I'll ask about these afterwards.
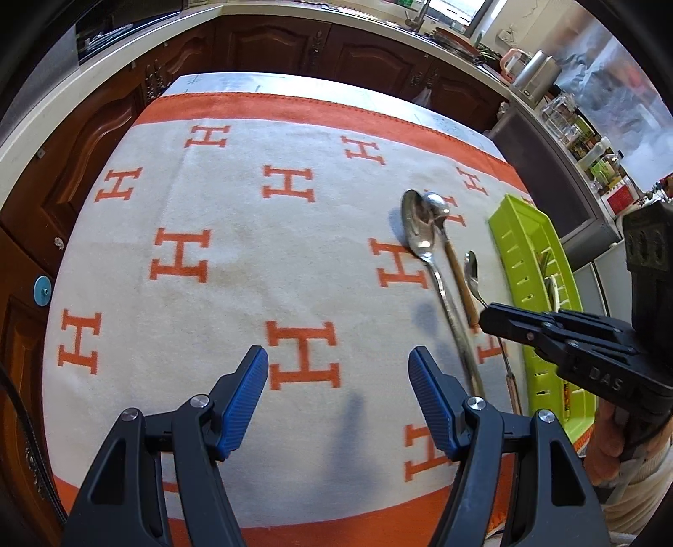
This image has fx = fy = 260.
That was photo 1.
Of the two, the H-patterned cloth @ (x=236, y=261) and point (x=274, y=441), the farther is the H-patterned cloth @ (x=236, y=261).
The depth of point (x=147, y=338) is 13.6 cm.
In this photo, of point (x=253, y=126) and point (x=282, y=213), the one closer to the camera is point (x=282, y=213).
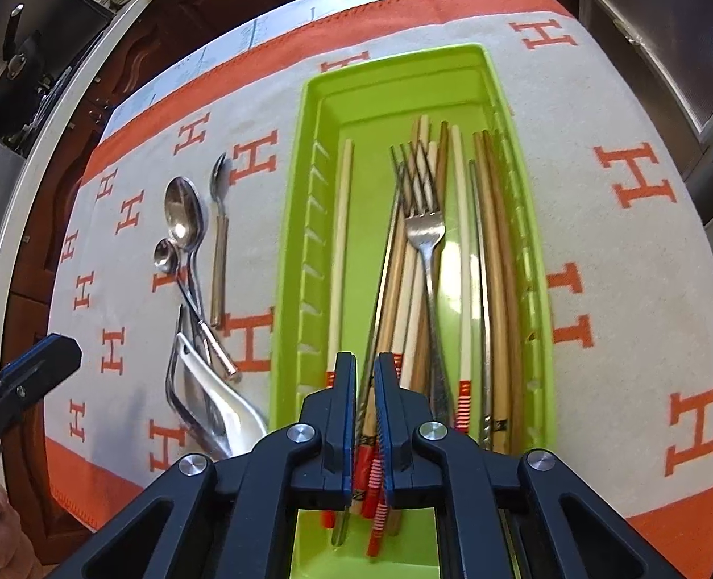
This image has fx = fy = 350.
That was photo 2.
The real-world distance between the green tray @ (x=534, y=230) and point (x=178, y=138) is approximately 35.6 cm.
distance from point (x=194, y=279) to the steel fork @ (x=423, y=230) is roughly 17.1 cm
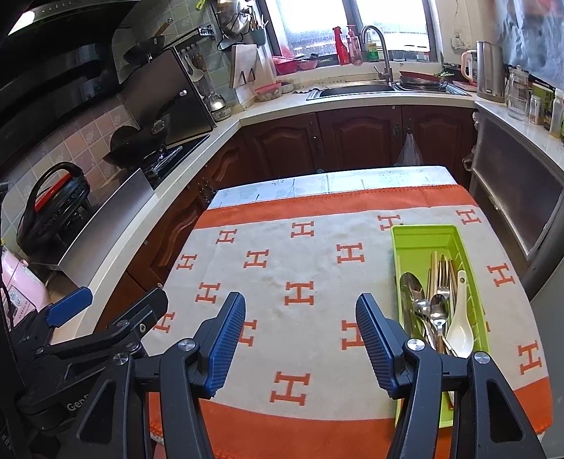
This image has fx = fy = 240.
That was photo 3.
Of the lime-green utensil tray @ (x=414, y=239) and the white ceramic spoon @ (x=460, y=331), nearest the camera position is the white ceramic spoon.
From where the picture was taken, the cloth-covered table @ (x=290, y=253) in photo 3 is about 43.6 cm away.
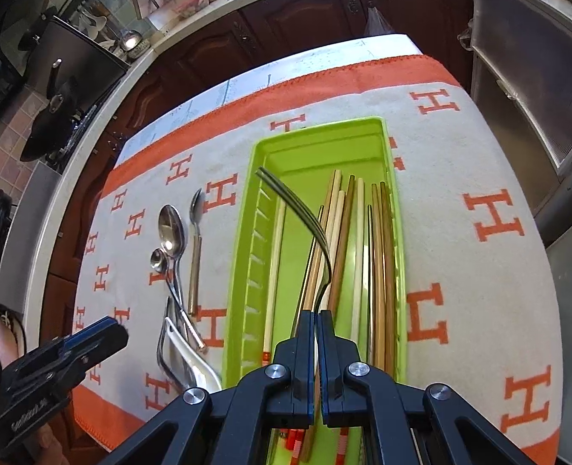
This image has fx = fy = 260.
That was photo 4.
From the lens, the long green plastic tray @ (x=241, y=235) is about 19.6 cm away.
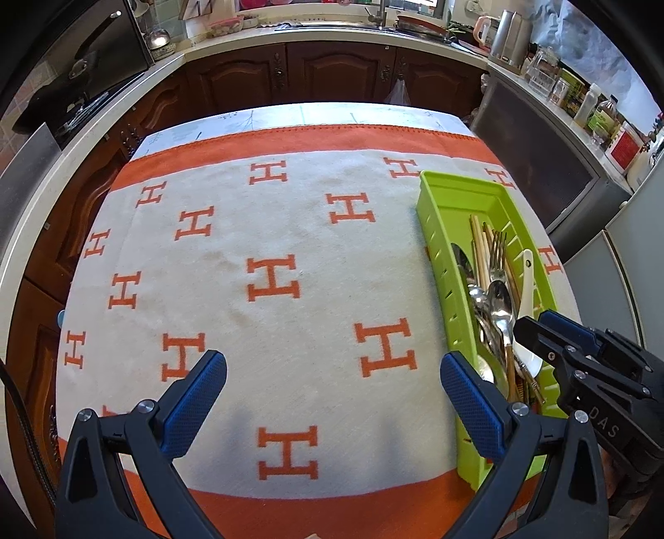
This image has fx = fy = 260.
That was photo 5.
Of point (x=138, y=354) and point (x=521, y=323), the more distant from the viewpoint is point (x=138, y=354).
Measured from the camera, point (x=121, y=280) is 21.8 cm away.
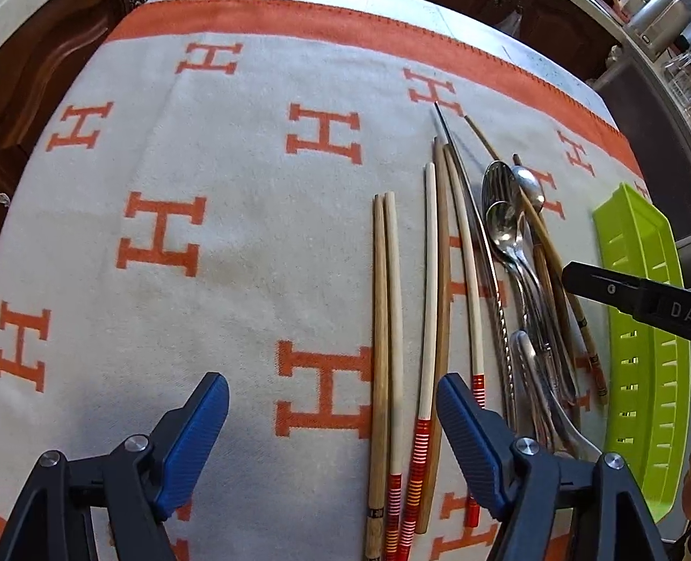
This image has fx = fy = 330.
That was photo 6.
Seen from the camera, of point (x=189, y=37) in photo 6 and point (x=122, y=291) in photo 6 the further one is point (x=189, y=37) in photo 6.
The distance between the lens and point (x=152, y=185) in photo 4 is 37.9 cm.
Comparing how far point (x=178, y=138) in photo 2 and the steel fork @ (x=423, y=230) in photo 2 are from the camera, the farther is point (x=178, y=138) in photo 2.
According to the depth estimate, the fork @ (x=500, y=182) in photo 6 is 18.5 cm from the camera.
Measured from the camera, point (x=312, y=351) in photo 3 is 28.8 cm away.
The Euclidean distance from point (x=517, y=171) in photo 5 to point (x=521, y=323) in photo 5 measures 75.6 cm.
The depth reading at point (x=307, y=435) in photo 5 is 16.7 cm.
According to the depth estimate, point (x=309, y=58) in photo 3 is 120.7 cm from the camera.
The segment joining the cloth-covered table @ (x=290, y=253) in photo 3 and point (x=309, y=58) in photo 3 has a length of 136.8 cm.
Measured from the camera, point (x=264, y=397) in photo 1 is 14.5 cm away.
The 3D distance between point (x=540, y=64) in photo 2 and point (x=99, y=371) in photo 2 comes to 47.3 cm.
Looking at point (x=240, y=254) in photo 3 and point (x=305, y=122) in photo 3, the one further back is point (x=305, y=122) in photo 3.
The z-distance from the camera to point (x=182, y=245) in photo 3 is 67.7 cm.
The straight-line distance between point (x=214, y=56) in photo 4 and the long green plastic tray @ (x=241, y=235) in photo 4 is 89.6 cm.
